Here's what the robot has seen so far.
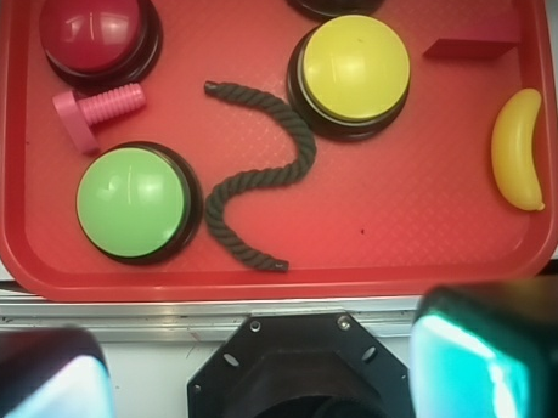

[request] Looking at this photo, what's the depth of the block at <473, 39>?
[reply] I'd estimate 0.276 m.
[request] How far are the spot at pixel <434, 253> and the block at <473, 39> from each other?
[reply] 0.154 m
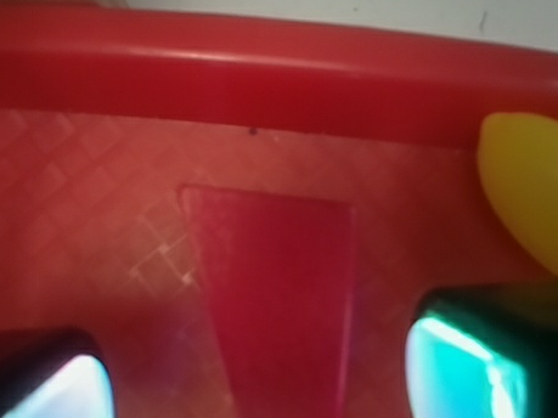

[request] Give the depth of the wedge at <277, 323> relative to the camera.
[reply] Maybe 0.081 m.
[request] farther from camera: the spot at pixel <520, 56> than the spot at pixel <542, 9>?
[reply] nope
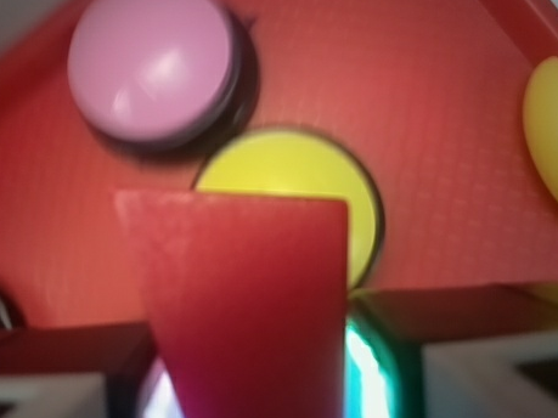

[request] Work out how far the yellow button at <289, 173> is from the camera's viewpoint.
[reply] It's 0.153 m away.
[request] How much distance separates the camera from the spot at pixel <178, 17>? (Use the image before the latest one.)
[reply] Looks like 0.074 m.
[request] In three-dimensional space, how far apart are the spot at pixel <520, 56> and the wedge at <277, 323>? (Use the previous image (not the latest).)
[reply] Roughly 0.071 m.
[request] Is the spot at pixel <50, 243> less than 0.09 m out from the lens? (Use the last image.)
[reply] nope
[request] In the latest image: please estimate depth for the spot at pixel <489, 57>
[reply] About 0.182 m from the camera.
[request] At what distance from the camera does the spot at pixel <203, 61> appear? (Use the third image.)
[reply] Around 0.162 m.
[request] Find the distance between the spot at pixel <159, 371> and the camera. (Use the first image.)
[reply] I'd say 0.285 m.
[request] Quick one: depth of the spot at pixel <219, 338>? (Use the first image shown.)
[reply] Maybe 0.286 m.
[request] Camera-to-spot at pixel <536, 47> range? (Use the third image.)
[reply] Maybe 0.176 m.
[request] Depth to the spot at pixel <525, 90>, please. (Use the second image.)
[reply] About 0.075 m.
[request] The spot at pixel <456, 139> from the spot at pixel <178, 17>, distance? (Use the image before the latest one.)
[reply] That's roughly 0.063 m.
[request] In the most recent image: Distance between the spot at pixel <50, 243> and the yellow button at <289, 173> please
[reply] The distance is about 0.131 m.
